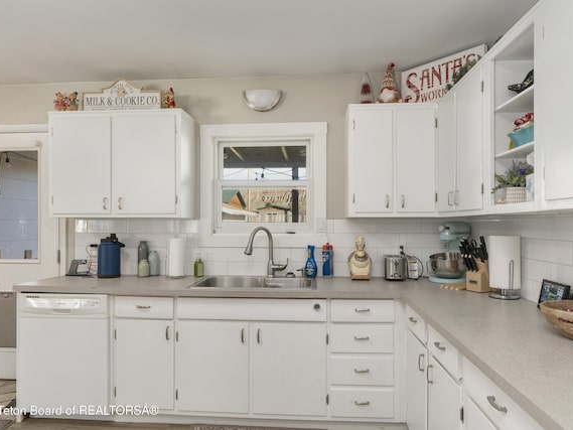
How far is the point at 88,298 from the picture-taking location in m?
2.45

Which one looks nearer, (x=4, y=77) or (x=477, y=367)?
(x=477, y=367)

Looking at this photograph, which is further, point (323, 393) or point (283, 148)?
point (283, 148)

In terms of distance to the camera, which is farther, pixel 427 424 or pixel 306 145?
pixel 306 145

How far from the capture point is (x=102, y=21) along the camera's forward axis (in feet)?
7.26

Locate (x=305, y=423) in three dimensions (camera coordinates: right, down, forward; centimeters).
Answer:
(12, 136, 244)

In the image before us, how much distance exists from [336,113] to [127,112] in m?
1.62

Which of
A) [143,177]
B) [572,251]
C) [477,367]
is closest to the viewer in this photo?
[477,367]

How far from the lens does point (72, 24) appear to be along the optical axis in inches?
88.6

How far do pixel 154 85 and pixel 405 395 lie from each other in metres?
3.00

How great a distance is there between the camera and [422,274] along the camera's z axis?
9.72ft

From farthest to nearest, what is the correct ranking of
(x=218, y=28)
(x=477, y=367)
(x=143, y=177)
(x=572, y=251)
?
(x=143, y=177), (x=218, y=28), (x=572, y=251), (x=477, y=367)

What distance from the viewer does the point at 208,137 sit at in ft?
10.1

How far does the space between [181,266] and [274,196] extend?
0.95 metres

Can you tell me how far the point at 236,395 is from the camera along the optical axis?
2400mm

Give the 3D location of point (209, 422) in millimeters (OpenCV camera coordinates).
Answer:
(-513, 1390, 2486)

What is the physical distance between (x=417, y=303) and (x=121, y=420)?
2082mm

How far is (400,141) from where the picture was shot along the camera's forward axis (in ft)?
8.85

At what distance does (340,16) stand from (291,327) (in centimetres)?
192

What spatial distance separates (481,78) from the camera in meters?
2.03

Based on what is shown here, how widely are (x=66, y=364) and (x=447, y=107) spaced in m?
3.05

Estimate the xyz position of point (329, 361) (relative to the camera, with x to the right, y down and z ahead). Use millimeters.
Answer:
(277, 936, 2395)

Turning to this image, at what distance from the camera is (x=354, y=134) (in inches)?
107
